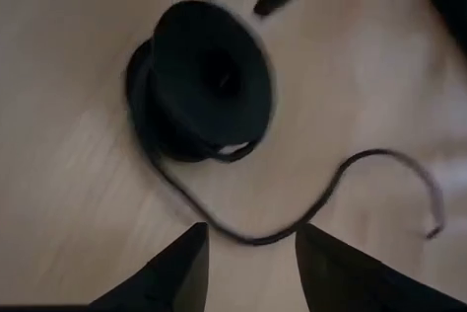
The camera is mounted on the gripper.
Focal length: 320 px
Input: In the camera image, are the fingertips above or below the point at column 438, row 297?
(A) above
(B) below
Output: A
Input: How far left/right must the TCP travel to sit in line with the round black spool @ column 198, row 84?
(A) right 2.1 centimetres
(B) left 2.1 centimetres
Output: B
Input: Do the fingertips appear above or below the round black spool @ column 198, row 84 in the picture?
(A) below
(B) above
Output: A
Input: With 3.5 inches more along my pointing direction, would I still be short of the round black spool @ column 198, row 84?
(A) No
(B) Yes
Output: A
